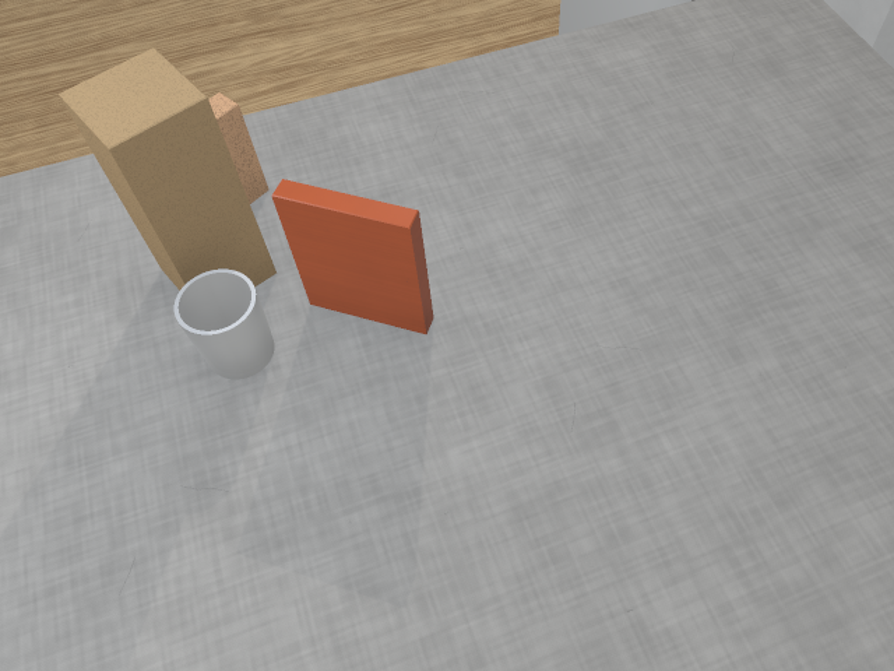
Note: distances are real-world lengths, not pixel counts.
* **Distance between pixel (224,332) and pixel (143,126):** 0.14 metres
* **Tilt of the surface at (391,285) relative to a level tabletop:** 90 deg
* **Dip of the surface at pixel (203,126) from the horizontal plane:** 90 deg
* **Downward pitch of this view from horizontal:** 56 deg
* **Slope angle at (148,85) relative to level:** 0 deg
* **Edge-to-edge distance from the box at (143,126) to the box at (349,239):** 0.04 metres
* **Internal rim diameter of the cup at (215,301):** 0.05 metres
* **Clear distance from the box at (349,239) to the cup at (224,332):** 0.04 metres
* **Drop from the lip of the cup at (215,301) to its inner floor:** 0.06 metres
